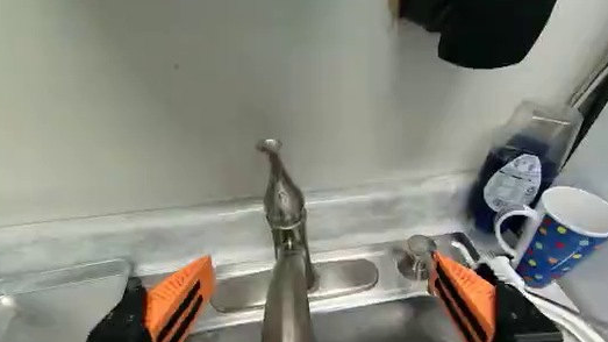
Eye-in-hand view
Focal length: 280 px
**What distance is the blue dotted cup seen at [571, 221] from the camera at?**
34.7 cm

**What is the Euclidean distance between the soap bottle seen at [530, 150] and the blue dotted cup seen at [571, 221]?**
10.2 cm

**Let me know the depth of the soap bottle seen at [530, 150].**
36.7 cm

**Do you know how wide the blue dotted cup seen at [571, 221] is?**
9.5 cm

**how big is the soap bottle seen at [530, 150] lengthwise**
21.3 cm

